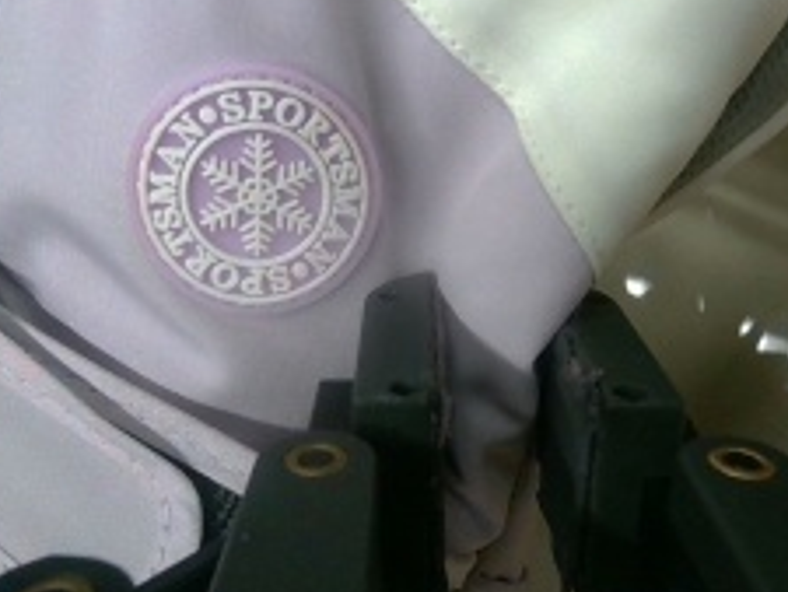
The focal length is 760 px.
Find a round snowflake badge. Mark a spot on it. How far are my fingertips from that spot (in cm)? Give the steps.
Where the fingertips would meet: pixel (468, 351), depth ≈ 11.2 cm
Round snowflake badge: pixel (257, 187), depth ≈ 8.7 cm
Ahead = object depth − fingertip depth = 8.7 − 11.2 = -2.5 cm
Right of the fingertips ≈ -2.6 cm
Down from the fingertips ≈ -2.0 cm
Distance = √(ahead² + right² + down²) = √((-2.5)² + (-2.6)² + (-2.0)²) = 4.1 cm
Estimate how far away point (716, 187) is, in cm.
24.1
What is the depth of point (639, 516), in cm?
7.9
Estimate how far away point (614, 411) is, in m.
0.08
